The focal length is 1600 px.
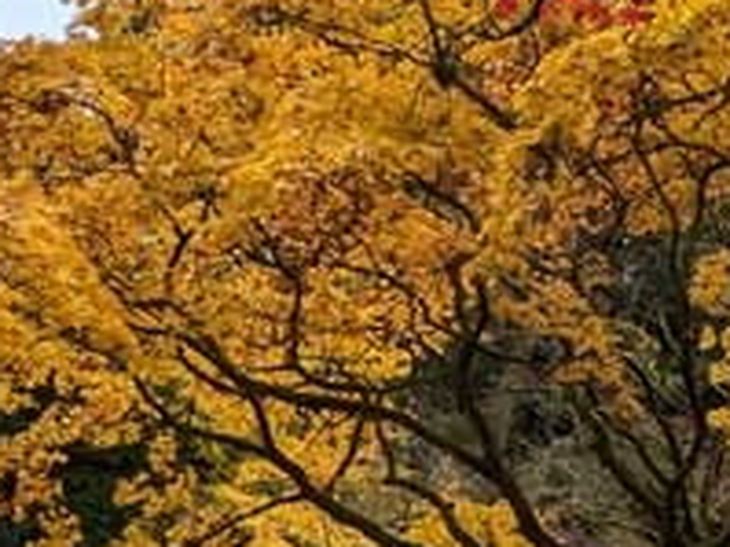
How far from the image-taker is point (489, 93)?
6379mm

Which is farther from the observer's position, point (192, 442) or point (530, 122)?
point (192, 442)

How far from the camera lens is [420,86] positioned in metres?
6.02

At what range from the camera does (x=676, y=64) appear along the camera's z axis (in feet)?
16.9

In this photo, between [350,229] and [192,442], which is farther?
[192,442]

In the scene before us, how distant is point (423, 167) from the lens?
5.89m

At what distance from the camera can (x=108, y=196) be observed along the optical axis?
6.28 m

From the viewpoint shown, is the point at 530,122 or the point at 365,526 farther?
the point at 365,526

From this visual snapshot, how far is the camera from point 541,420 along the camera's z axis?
16.4 m

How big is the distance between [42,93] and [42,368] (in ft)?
3.63

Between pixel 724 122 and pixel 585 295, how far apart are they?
1.68m

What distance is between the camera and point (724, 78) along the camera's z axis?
5.21 metres

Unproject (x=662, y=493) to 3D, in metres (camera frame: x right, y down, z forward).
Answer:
(1.38, 1.03, 7.31)

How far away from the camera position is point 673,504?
6.92 meters

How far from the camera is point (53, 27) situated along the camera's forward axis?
7663 millimetres

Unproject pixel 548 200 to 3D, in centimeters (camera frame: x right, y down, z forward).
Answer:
(69, -27, 593)

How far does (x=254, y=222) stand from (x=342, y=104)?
568 mm

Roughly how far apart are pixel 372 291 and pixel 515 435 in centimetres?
811

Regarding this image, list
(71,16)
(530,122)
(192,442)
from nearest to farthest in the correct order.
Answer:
(530,122) → (71,16) → (192,442)

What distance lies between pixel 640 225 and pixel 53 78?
92.4 inches

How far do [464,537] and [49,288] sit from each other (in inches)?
86.2

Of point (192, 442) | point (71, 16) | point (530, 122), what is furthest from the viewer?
point (192, 442)

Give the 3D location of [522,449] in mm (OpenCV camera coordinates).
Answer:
(1388, 1542, 13939)
